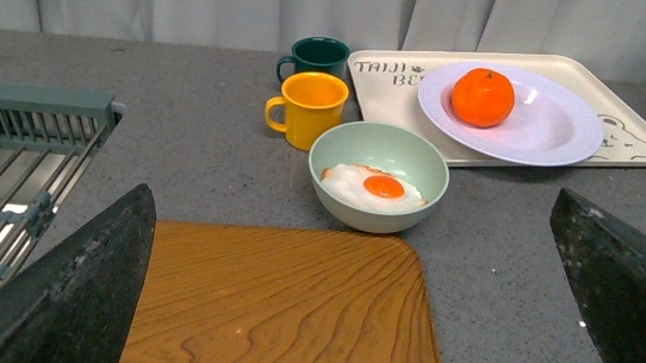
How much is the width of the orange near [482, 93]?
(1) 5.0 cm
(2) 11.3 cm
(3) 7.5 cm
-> 3
